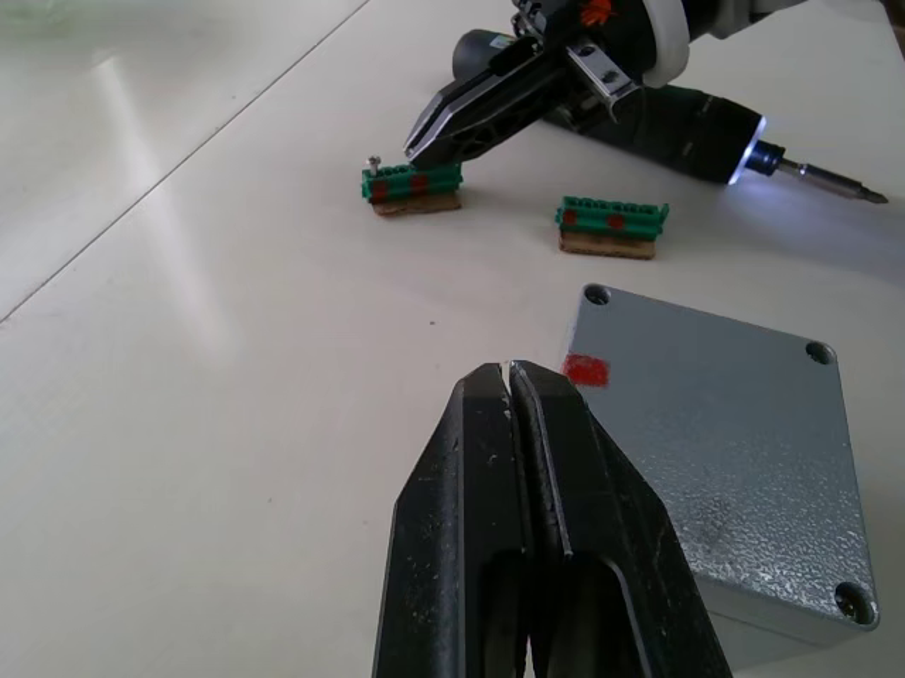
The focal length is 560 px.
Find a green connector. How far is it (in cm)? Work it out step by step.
Pixel: (580, 215)
Edges: (556, 213), (662, 223)
Size in pixels = √((662 - 556)² + (223 - 213)²) = 106 px
Real size ≈ 4.8 cm
Distance from the camera = focal length · real size / size in pixels = 560 · 4.8 / 106 = 25.4 cm
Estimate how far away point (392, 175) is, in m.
0.259
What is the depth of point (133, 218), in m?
0.261
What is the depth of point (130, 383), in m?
0.205
